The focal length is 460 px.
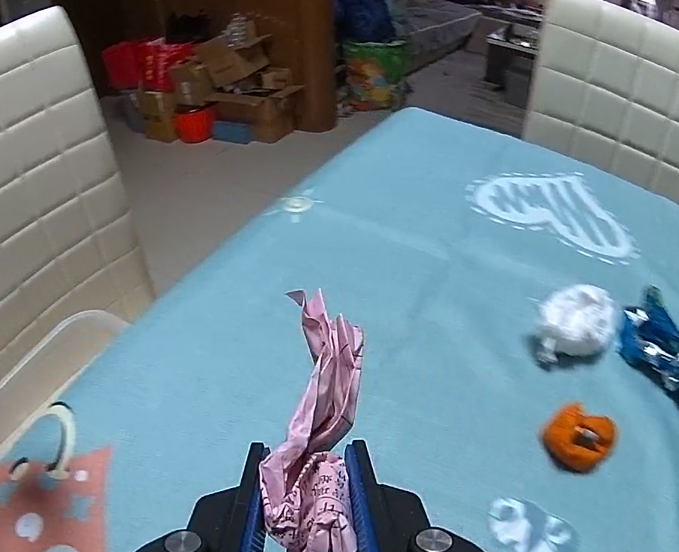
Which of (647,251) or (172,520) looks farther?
(647,251)

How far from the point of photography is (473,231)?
363 millimetres

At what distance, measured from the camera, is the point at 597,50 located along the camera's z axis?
49.1 cm

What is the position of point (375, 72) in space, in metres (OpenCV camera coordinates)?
(0.213, -1.142, 2.411)

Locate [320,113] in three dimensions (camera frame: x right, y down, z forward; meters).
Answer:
(-0.086, -0.837, 2.282)

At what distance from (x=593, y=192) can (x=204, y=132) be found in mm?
2175

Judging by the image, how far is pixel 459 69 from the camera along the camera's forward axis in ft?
11.107

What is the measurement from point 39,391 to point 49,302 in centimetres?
14.0

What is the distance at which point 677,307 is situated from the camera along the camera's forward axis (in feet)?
0.998

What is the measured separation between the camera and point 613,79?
499 mm

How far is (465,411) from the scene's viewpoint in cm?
23.7

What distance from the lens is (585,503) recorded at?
193 millimetres

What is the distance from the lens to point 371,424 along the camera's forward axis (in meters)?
0.231

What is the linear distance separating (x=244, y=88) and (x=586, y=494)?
226.5 cm

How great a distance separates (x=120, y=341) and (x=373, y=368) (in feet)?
0.534

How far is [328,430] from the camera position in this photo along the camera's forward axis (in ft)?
0.358

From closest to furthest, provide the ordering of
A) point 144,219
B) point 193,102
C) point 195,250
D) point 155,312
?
point 155,312, point 195,250, point 144,219, point 193,102

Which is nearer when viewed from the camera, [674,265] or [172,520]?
[172,520]

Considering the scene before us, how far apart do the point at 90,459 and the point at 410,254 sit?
9.93 inches

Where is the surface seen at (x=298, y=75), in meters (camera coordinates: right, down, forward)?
(-0.185, -1.004, 2.149)

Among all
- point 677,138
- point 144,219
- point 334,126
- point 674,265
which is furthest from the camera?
point 334,126

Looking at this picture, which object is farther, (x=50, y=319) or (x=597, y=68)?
(x=50, y=319)

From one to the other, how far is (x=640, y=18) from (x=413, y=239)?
19.10 inches
